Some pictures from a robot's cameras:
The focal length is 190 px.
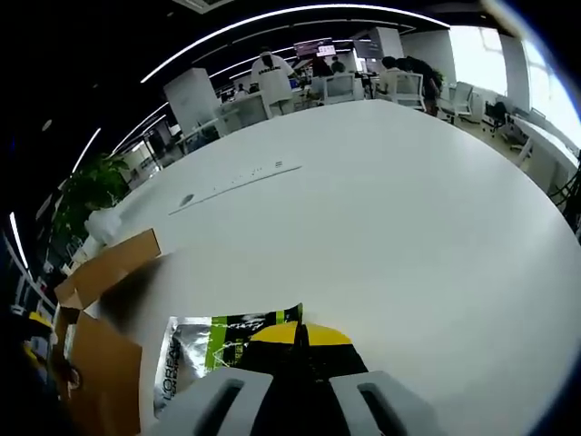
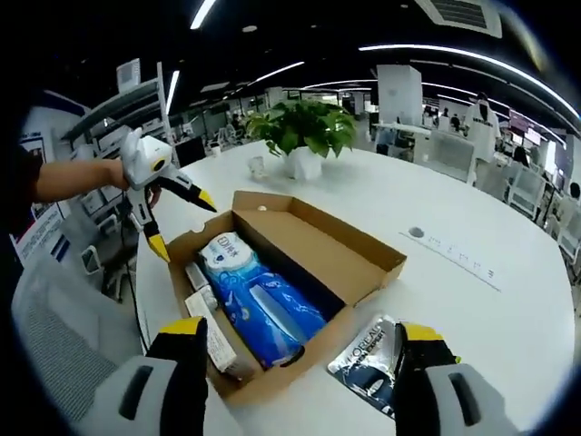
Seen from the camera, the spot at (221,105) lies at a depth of 517.7 centimeters.
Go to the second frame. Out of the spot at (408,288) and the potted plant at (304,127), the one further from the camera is the potted plant at (304,127).
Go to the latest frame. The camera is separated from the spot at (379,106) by 410.5 centimeters.
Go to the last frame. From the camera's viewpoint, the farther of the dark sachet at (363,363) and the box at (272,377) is the dark sachet.
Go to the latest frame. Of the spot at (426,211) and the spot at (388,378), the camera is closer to the spot at (388,378).
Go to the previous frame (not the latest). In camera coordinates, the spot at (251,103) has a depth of 132.8 centimeters.
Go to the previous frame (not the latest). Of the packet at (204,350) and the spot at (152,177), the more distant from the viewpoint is the spot at (152,177).
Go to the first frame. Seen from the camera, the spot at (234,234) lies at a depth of 23.0 centimeters.
